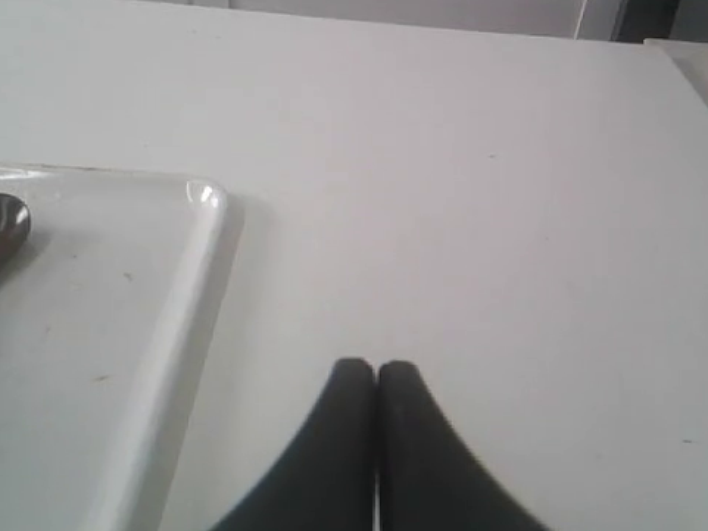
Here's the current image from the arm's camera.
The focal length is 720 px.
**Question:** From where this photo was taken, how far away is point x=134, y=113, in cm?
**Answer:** Point x=134, y=113 sits about 53.7 centimetres away.

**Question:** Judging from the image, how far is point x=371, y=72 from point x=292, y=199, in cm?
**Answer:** I'd say 21.5 centimetres.

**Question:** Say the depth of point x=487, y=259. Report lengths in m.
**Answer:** 0.428 metres.

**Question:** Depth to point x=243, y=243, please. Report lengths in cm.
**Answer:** Approximately 42.3 centimetres.

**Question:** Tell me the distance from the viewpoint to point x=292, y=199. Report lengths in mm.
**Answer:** Depth: 464 millimetres.

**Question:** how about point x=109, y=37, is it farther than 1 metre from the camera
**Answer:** nope

